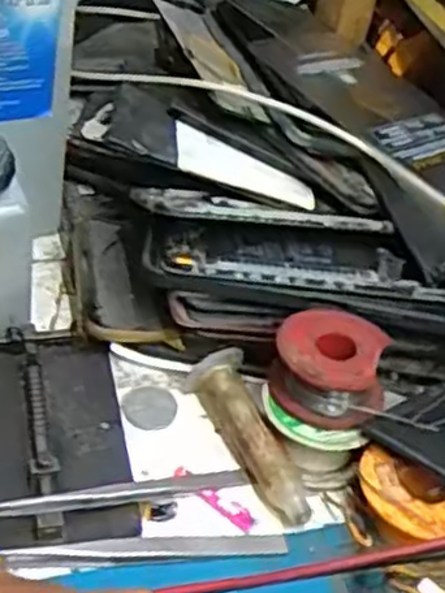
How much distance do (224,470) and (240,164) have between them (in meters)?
0.164

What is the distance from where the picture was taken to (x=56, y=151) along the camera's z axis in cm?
47.5

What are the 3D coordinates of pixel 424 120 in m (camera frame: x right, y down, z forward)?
(0.100, -0.088, 0.440)

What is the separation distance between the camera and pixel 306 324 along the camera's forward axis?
16.07 inches

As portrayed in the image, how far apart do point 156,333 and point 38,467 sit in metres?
0.099

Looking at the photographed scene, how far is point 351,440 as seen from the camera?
0.391 m

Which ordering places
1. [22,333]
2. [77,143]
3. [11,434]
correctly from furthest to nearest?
1. [77,143]
2. [22,333]
3. [11,434]

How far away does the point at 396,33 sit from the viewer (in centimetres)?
52.4

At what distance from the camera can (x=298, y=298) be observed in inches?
16.82

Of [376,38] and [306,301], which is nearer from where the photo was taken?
[306,301]

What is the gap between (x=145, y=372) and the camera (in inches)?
17.37

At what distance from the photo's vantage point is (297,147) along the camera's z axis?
0.466 metres

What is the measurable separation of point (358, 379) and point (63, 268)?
0.188 m

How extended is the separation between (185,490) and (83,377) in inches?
3.24

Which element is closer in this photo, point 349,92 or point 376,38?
point 349,92

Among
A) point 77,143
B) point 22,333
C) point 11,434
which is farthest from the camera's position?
point 77,143

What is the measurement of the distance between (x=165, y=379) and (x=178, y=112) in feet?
0.474

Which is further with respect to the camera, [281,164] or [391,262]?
[281,164]

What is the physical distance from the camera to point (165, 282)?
42.7 centimetres

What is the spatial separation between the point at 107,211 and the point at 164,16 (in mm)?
124

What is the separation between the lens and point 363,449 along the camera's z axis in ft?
1.282

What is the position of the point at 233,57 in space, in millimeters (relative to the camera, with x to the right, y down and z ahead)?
(6, -138, 499)

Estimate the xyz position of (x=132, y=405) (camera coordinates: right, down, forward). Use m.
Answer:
(-0.044, 0.053, 0.425)
